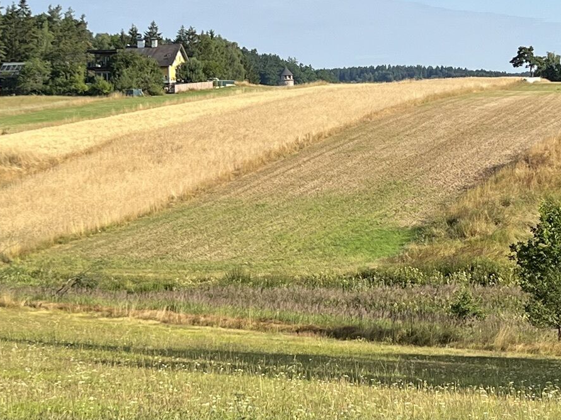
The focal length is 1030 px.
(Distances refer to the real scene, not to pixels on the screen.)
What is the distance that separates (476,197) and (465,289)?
16.2 metres

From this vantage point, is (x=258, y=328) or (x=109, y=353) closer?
(x=109, y=353)

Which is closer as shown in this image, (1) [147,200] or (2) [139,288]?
(2) [139,288]

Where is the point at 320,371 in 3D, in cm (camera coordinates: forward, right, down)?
(2058, 77, 314)

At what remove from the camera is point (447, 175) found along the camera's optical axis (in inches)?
2247

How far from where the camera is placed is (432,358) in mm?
25872

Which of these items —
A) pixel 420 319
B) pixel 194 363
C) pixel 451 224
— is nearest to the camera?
pixel 194 363

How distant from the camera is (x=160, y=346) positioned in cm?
2552

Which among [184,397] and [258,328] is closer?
[184,397]

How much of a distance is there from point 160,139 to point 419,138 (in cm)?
1832

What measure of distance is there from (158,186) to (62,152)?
13400 millimetres

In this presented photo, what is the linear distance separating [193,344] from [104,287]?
45.9ft

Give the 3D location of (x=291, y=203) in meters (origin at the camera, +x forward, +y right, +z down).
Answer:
(53.74, 0.58, -0.37)

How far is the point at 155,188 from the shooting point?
5830 centimetres

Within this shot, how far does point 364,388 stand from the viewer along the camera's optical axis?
17.6m

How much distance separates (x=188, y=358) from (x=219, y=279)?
703 inches

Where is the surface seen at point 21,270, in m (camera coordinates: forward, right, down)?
(43.96, -10.96, 2.52)

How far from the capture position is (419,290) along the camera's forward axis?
36.7m

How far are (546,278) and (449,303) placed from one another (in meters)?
4.24

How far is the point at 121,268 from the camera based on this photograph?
43026 mm

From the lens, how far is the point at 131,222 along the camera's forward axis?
52.8 meters

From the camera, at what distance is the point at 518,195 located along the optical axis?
49652mm

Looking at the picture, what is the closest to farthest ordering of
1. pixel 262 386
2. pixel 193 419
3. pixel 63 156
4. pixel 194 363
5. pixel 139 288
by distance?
pixel 193 419 < pixel 262 386 < pixel 194 363 < pixel 139 288 < pixel 63 156
